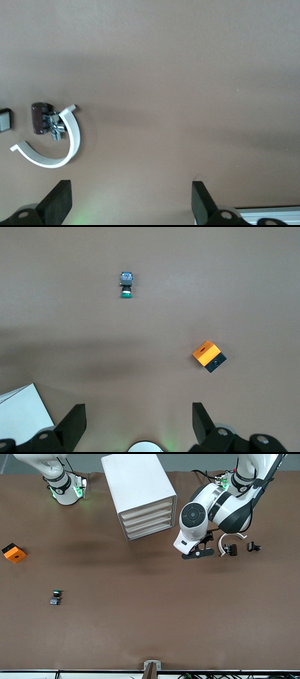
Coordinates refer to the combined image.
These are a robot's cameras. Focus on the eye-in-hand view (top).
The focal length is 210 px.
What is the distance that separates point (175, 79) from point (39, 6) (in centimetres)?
26.4

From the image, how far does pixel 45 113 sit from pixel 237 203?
1.354 ft

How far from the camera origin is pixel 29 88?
0.41 metres

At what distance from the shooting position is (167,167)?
39.6cm

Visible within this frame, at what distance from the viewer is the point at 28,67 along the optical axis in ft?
1.28

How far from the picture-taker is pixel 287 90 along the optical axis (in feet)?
1.01

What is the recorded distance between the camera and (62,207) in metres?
0.13

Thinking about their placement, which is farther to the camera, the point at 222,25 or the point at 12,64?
the point at 12,64

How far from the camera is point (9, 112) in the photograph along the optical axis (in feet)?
1.43

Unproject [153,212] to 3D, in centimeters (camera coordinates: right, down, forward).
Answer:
(0.8, 21.9, 44.3)

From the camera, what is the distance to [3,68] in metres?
0.40

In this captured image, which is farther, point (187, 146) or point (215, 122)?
point (187, 146)

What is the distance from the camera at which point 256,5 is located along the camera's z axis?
0.28 metres

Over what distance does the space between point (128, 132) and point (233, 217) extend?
0.30 m

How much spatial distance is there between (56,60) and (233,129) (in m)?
0.34

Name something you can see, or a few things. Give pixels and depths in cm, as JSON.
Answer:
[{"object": "white curved strip", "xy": [54, 162], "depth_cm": 43.8}, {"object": "red button", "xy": [42, 118], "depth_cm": 39.5}]

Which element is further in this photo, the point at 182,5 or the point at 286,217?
the point at 286,217

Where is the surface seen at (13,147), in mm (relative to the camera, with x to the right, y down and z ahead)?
(-300, 77, 437)
